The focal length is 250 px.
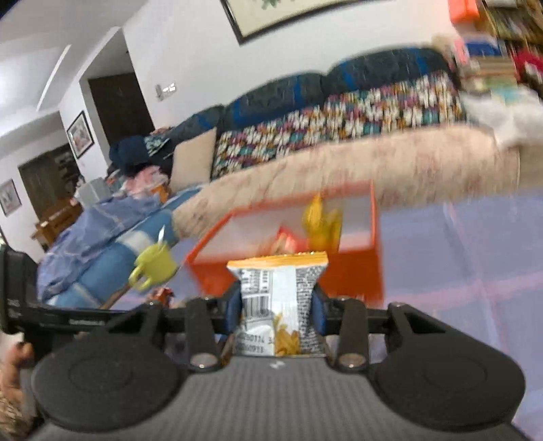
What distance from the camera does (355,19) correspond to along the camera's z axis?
1.208m

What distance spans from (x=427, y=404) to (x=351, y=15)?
1.910 m

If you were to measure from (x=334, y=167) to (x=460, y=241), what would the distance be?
625 mm

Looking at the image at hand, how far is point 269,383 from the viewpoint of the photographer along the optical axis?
0.161 feet

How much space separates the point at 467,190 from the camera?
2.193ft

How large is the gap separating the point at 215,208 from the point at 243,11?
63.08 inches

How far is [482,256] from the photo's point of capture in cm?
28.2

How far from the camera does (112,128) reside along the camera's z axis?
8.998ft

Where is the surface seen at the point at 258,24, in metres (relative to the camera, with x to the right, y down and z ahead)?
(-0.163, -1.485, 1.431)

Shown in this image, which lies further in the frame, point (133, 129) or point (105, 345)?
point (133, 129)

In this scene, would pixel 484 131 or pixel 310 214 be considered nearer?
pixel 310 214

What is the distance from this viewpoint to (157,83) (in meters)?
1.930

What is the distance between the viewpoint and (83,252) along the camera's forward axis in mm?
888

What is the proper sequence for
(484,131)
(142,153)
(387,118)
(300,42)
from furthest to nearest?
(142,153) → (300,42) → (387,118) → (484,131)

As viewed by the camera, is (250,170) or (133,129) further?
(133,129)

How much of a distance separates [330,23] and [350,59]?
369mm

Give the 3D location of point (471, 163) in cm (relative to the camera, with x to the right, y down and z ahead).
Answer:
(63.1, -20.4, 63.9)

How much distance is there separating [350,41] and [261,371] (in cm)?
182.3

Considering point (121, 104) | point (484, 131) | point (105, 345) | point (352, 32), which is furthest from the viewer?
point (121, 104)

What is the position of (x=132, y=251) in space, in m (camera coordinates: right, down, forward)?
(-0.636, 0.113, 0.951)

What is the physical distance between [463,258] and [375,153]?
671 mm

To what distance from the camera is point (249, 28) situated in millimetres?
1461

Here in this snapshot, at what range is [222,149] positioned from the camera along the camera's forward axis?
151.8 centimetres
